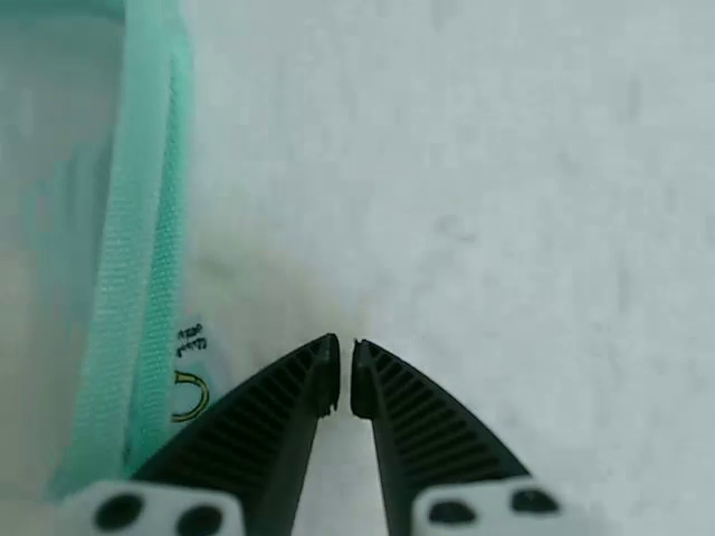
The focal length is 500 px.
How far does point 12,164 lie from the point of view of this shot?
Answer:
Around 0.150m.
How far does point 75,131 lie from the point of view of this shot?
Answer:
Around 0.149m.
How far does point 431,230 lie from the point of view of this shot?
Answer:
Around 0.159m.
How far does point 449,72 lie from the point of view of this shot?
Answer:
Around 0.159m.
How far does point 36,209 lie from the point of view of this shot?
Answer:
Around 0.150m.
